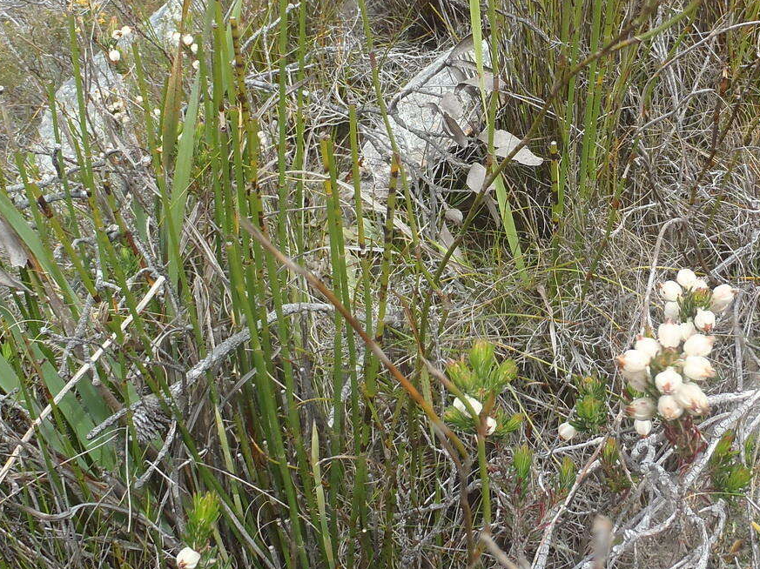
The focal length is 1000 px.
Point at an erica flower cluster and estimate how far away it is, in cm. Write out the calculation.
Location: (675, 352)
Edges: (642, 436), (703, 279)
Apparent span = sqrt((703 - 642)**2 + (436 - 279)**2) = 168 px
True span ~ 7.0 cm
Depth = focal length * true span / apparent span = 1000 * 7.0 / 168 = 41.7 cm
